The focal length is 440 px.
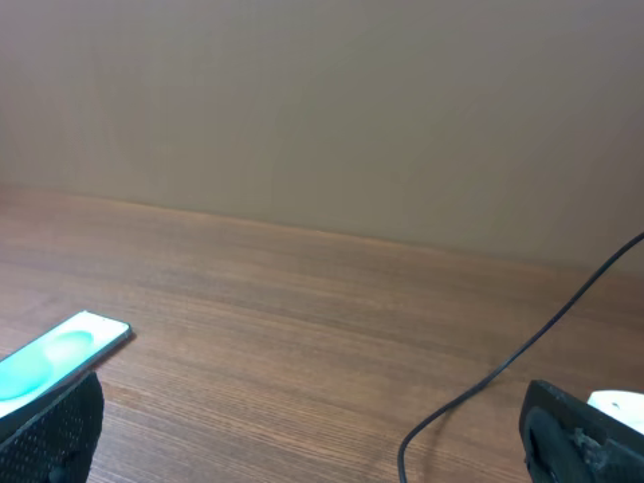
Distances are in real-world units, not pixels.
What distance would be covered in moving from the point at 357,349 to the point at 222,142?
39.5 centimetres

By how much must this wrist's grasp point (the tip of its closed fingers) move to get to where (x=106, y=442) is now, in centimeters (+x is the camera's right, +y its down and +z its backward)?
(-14.9, 10.6, -20.6)

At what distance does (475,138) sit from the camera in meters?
0.549

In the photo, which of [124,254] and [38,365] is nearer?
[38,365]

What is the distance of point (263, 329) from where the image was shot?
426 mm

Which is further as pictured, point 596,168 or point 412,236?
point 412,236

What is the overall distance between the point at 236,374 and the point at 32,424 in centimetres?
30.9

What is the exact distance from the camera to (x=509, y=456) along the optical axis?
0.303 meters

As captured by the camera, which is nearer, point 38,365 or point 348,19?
point 38,365

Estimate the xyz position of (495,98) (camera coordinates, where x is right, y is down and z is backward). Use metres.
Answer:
(0.208, -0.172, -0.524)

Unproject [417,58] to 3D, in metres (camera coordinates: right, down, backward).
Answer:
(0.117, -0.223, -0.531)

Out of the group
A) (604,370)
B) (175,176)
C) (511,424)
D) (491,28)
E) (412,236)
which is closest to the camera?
(511,424)

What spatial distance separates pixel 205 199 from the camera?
0.697 m

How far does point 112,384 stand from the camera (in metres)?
0.350

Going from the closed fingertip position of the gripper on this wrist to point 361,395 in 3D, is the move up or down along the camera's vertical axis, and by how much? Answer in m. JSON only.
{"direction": "down", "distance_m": 0.089}

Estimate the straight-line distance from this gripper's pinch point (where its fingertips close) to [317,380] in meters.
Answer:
0.282

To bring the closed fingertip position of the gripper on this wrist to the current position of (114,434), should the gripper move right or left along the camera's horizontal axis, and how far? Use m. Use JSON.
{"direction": "left", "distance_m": 0.146}

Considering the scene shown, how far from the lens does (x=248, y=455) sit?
29.5cm

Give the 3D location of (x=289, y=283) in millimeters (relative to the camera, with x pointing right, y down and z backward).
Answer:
(-39, 49, -510)

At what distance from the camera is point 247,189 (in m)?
0.669

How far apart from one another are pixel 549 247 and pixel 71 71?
753 millimetres

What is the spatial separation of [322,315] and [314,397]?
11.5 cm

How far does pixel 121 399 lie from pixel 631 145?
0.590 metres

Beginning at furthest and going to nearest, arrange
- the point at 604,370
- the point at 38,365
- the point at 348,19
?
the point at 348,19 → the point at 604,370 → the point at 38,365

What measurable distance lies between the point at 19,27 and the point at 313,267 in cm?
60.5

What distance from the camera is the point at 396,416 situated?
0.333 meters

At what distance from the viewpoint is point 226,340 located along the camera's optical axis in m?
0.408
